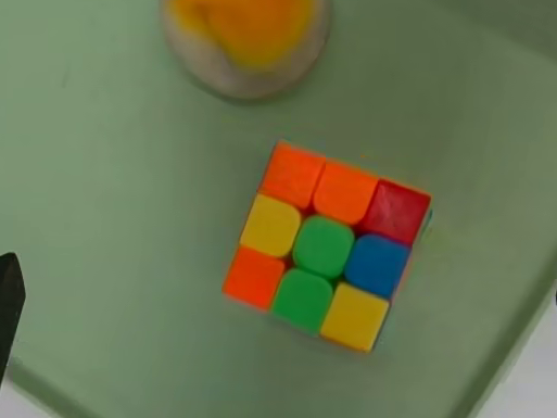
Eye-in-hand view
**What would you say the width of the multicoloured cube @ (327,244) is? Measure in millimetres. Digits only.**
55

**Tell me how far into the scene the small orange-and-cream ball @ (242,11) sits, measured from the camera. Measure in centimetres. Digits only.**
25.5

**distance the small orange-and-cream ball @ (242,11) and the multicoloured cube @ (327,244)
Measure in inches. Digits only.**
3.7

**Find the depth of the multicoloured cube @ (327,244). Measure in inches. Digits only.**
9.2

